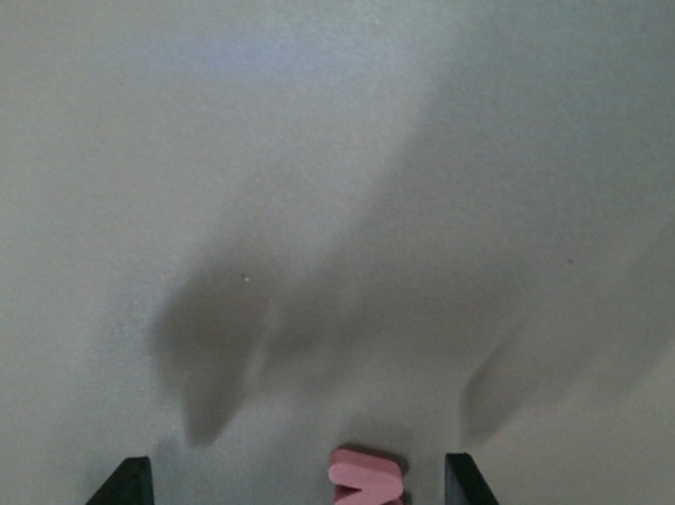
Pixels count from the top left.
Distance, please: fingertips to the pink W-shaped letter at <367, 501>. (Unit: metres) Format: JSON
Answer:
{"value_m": 0.026}
